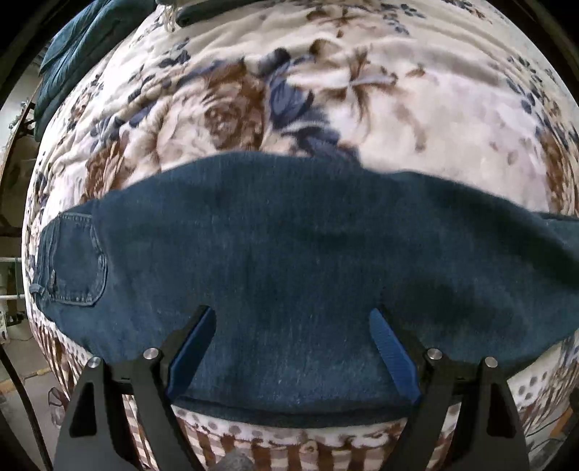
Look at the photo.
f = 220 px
The camera sees the point at (x=250, y=327) at a depth of 0.119 m.
In camera coordinates, the point at (x=400, y=379) has a depth of 0.065 m.
The depth of the point at (x=341, y=158) is 0.140 m.
The estimated distance from the point at (x=250, y=327) to the point at (x=384, y=137) is 0.153 m.
